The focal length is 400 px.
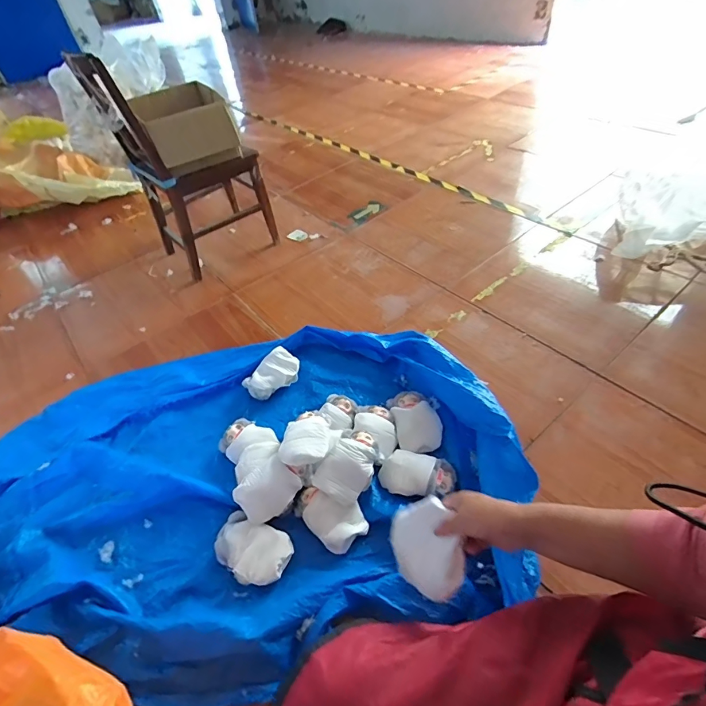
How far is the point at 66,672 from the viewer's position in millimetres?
584

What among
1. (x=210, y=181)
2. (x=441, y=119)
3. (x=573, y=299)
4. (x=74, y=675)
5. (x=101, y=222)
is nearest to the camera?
(x=74, y=675)

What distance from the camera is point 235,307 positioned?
1.526 metres

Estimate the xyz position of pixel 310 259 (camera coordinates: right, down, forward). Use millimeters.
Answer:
(-181, -396, 1709)

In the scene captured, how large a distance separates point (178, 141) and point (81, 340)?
789mm

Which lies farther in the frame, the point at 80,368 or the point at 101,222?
the point at 101,222

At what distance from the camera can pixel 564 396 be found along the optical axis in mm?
1135

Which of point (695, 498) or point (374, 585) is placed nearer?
point (374, 585)

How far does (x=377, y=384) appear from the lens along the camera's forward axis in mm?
1255

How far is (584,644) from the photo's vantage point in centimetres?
40.6

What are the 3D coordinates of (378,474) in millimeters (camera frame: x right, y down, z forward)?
(64, 304, 1010)

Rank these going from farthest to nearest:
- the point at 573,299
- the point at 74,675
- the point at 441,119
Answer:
the point at 441,119
the point at 573,299
the point at 74,675

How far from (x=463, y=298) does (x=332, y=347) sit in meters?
0.520

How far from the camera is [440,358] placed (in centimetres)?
113.7

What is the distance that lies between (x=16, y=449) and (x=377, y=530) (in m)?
1.039

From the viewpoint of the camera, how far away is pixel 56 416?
121.0cm

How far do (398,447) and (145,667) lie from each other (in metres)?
0.695

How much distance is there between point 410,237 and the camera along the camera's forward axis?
5.587 feet

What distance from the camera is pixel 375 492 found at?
0.986m

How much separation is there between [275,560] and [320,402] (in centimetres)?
45.7

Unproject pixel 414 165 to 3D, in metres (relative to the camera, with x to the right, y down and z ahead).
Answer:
(0.364, -1.110, 2.391)

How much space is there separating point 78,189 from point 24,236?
41.0 cm

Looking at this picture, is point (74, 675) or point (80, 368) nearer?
point (74, 675)
